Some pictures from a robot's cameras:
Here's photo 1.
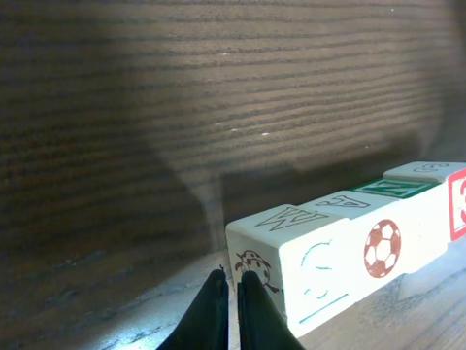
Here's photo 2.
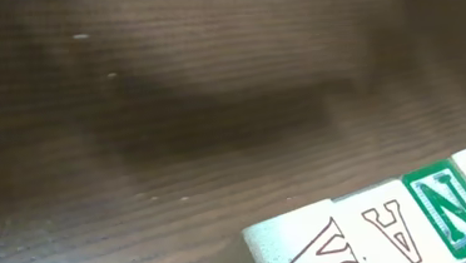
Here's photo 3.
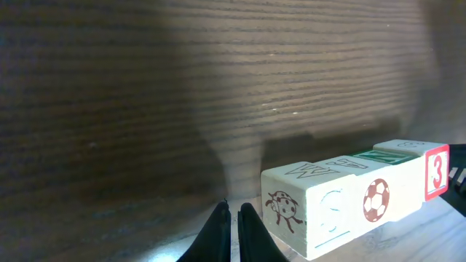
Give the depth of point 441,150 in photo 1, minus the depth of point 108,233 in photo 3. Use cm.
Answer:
10.1cm
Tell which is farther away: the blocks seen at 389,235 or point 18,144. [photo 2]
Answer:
point 18,144
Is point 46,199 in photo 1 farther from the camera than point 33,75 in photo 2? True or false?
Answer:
false
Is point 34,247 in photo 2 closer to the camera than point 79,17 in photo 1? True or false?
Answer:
false
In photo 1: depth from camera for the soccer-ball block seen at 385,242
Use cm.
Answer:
approximately 10.2cm
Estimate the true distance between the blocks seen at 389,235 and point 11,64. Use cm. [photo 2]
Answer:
approximately 13.2cm
